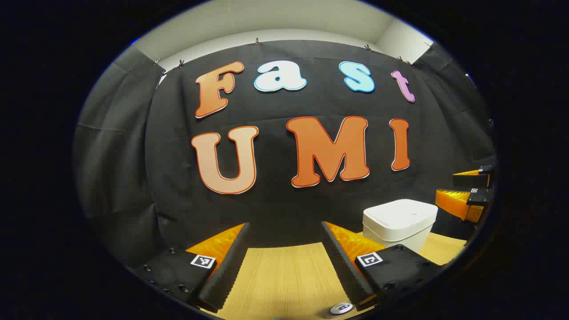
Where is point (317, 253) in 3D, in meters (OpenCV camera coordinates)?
(0.129, 0.398, 0.441)

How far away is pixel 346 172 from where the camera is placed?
1.570 ft

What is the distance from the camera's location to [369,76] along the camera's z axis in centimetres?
48.8

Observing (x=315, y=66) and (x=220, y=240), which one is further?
(x=315, y=66)

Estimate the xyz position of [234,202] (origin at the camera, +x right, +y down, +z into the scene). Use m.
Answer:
(-0.179, 0.161, 0.469)

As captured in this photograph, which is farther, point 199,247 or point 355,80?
point 355,80

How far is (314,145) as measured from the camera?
0.477 metres

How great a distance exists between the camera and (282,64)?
0.490 meters

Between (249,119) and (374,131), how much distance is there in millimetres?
503

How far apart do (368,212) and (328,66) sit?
69.2 cm

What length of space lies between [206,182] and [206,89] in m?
0.452

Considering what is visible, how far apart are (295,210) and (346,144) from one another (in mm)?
325

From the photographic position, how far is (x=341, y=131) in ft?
1.583

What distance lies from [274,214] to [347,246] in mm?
421

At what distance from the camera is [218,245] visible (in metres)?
0.089

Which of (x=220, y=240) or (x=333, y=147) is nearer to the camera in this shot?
(x=220, y=240)

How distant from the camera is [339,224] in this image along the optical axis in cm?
49.0

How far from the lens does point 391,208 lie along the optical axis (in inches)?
12.09

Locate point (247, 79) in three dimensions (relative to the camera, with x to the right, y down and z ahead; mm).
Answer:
(-152, -399, 485)

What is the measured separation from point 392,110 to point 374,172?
353 mm

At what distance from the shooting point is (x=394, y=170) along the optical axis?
1.602 feet
